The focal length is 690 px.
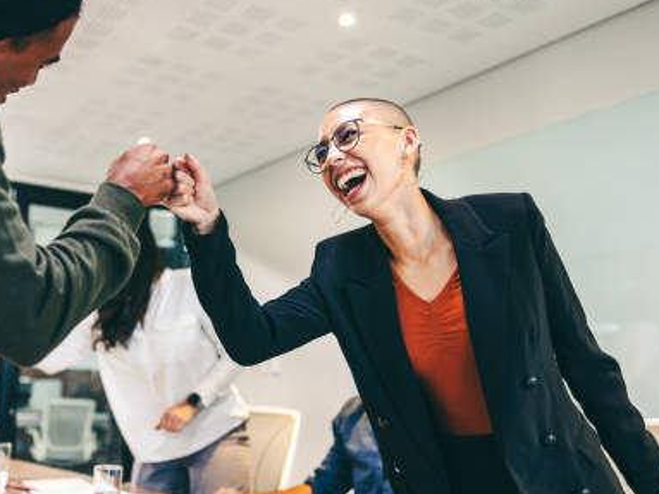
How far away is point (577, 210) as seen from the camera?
3706 millimetres

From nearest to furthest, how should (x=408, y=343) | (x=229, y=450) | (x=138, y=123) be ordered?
(x=408, y=343) < (x=229, y=450) < (x=138, y=123)

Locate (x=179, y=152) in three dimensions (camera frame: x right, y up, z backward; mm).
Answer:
(-1195, 754, -5438)

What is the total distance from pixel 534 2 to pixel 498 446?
2720 millimetres

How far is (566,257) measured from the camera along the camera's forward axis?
3.72 m

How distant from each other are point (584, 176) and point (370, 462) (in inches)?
86.3

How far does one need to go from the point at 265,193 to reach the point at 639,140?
308 cm

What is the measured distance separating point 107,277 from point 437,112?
3.82m

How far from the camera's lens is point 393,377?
1.38 meters

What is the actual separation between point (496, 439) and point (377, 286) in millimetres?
382

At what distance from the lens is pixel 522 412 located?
4.20 ft

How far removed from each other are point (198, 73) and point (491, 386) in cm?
325

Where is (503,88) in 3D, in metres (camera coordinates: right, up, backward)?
(0.99, 0.91, -4.14)

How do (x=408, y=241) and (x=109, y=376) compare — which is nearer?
(x=408, y=241)

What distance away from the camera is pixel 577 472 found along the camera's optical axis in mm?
1294

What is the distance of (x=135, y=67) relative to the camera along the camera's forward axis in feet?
13.2

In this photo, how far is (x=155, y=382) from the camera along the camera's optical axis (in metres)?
2.69

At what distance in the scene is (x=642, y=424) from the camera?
137 centimetres

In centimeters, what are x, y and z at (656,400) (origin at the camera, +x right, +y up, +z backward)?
(148, -70, -331)

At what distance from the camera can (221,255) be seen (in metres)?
1.40

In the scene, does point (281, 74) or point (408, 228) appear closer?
point (408, 228)

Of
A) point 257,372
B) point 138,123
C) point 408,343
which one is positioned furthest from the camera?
point 257,372

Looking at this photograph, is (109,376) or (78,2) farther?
(109,376)
